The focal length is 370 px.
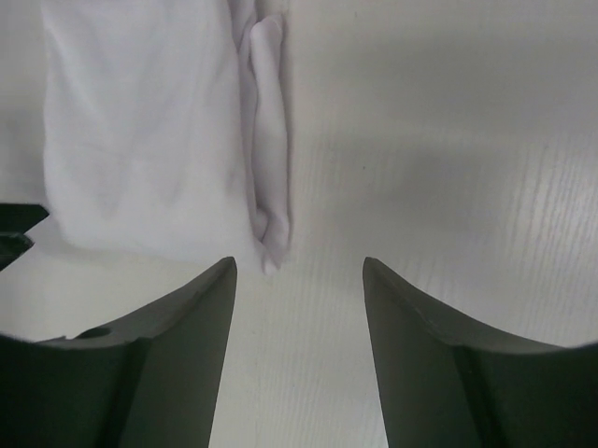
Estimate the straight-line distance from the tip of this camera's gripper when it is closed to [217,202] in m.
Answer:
0.088

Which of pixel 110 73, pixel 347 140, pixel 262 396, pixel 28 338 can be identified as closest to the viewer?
pixel 347 140

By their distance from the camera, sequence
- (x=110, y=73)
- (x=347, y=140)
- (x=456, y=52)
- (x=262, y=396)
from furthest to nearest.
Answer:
(x=262, y=396)
(x=110, y=73)
(x=347, y=140)
(x=456, y=52)

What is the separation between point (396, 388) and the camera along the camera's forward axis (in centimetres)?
9.8

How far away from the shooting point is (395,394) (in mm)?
100

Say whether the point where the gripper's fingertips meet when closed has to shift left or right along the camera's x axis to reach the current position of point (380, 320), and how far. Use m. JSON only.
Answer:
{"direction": "right", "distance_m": 0.027}

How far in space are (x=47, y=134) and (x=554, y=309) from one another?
0.352 meters

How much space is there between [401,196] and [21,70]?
384mm

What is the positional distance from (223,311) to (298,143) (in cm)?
14.1

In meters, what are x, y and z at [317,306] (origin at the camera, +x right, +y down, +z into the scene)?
(0.012, 0.058, 0.255)

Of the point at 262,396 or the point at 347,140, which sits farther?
the point at 262,396

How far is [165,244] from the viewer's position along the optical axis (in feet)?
0.816

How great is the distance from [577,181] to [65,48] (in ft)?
1.084

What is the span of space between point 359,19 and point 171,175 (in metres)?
0.145

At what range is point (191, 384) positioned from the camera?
9.1 centimetres

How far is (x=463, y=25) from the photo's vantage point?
0.194 meters

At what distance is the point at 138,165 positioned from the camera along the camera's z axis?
239mm

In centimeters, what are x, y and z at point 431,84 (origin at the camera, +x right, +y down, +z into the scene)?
(7.2, -7.6, 20.2)

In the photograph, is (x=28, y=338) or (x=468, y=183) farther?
(x=28, y=338)

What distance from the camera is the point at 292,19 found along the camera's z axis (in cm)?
22.9

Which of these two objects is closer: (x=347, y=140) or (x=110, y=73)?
(x=347, y=140)

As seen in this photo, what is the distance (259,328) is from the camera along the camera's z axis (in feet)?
0.915

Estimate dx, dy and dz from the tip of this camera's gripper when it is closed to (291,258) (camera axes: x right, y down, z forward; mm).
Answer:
(-4, 6, 105)

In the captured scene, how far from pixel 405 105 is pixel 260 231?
4.77 inches

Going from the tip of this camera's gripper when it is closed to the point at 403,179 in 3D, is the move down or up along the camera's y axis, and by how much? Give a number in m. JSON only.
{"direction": "up", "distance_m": 0.043}

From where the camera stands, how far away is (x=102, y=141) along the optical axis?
0.826ft

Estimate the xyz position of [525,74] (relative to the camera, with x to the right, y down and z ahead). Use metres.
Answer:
(0.115, -0.076, 0.187)
